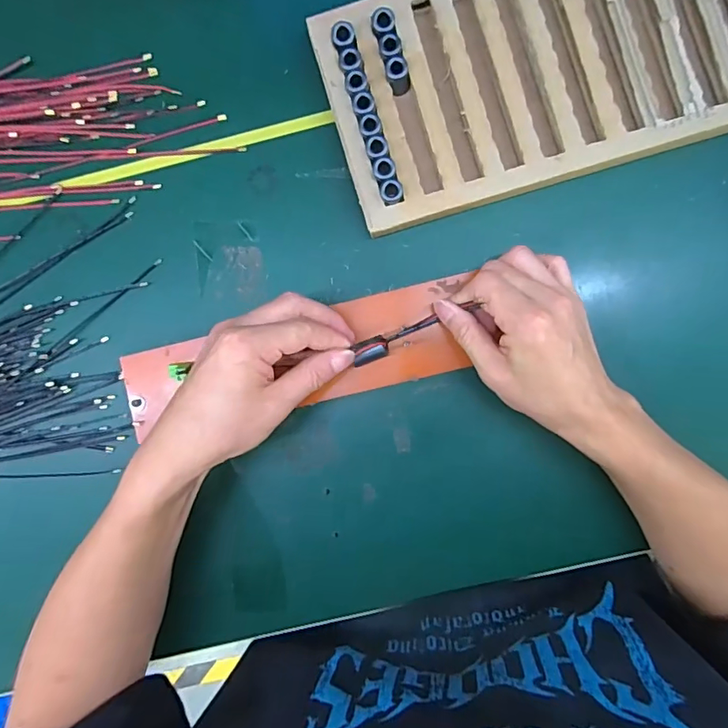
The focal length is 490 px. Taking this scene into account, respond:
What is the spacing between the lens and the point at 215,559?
41.3cm

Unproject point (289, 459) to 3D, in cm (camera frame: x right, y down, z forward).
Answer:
(-5.9, 7.5, 40.6)

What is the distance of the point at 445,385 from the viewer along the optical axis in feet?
1.27

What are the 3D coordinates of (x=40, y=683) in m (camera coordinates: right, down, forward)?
(-0.203, 0.199, 0.334)

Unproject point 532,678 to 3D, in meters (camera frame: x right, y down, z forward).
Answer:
(0.094, 0.173, 0.283)

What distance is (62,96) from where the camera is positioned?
1.304ft

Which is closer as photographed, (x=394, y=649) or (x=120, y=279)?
(x=394, y=649)

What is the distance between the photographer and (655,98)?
1.131 feet

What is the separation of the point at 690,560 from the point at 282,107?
17.84 inches

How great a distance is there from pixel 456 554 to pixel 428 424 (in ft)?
0.36

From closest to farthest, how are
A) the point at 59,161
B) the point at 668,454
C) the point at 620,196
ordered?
the point at 668,454, the point at 620,196, the point at 59,161

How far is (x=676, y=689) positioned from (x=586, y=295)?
256 millimetres

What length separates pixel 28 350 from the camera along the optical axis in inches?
16.23

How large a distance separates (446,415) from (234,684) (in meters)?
0.26

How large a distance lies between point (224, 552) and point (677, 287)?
0.42m

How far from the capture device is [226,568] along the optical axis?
412mm

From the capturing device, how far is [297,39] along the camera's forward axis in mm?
386

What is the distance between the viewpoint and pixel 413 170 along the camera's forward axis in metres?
0.36

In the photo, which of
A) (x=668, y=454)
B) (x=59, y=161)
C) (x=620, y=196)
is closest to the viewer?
(x=668, y=454)

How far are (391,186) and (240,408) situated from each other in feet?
0.63

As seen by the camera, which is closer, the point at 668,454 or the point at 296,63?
the point at 668,454

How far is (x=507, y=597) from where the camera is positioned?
1.248 ft
